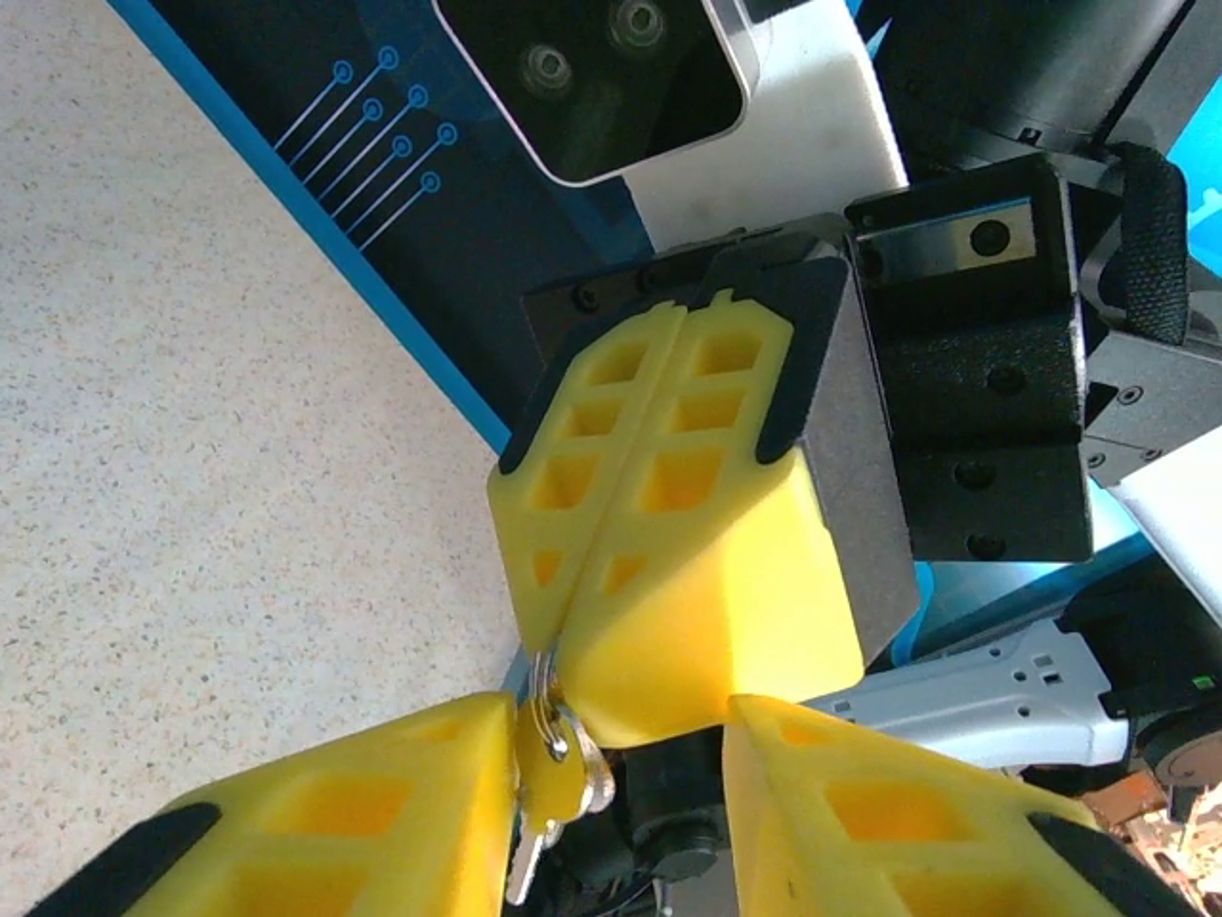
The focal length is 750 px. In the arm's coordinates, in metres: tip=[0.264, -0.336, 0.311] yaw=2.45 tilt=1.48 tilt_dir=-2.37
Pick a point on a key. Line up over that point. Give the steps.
Key: at (550, 774)
Spot straight below the gripper: (620, 730)
Gap right in the image ≈ -0.006 m
Gap up in the image ≈ -0.006 m
Image right, in the arm's axes = (cos(yaw), sin(yaw)) = (cos(2.45), sin(2.45)) = (-0.770, 0.638)
Image up, in the arm's axes = (-sin(yaw), cos(yaw)) = (-0.638, -0.770)
Move = gap right × image right + gap up × image up = -0.006 × (-0.770, 0.638) + (-0.006) × (-0.638, -0.770) = (0.008, 0.001) m
New position = tip + move = (0.264, -0.336) + (0.008, 0.001) = (0.272, -0.335) m
Length of the move = √(0.008² + 0.001²) = 0.008 m
Lined up before the move (within 0.02 m)? 0.008 < 0.02, so yes
